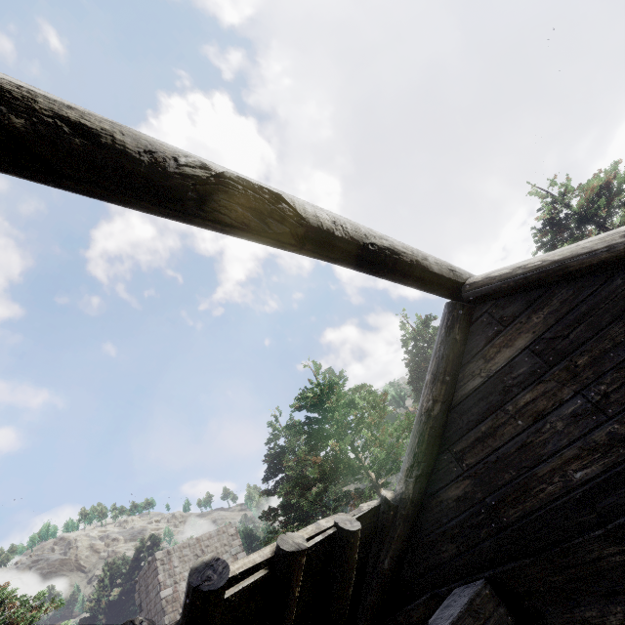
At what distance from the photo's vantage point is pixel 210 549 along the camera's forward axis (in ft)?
72.9

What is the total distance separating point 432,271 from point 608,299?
5.33 ft

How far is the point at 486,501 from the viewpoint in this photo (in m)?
3.44

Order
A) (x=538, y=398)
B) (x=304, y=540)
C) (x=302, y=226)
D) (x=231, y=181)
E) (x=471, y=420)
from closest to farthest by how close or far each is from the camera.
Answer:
(x=231, y=181) → (x=302, y=226) → (x=304, y=540) → (x=538, y=398) → (x=471, y=420)

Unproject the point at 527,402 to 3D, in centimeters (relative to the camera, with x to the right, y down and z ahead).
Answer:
(229, 96, 333)

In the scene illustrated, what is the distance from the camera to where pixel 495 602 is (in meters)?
2.94

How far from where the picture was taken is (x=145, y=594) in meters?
20.6

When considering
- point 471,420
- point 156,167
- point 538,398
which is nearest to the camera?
point 156,167

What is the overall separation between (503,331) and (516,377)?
0.53 metres

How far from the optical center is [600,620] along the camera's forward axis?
2.60m

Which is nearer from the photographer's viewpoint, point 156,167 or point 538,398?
point 156,167

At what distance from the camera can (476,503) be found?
351 cm

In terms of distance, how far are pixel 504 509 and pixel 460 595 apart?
36.7 inches

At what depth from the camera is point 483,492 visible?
11.4 ft

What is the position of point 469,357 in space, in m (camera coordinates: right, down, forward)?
(1.93, 0.56, 3.85)

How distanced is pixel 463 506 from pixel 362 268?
300 centimetres

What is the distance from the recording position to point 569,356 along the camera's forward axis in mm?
3145

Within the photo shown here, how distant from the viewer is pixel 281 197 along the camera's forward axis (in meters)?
2.30

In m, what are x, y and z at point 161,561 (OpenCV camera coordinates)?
(-9.78, 16.12, 20.27)

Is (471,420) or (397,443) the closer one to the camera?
(471,420)

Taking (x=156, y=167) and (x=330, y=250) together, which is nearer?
(x=156, y=167)

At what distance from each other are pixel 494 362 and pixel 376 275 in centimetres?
179

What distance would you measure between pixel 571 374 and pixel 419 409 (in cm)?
167
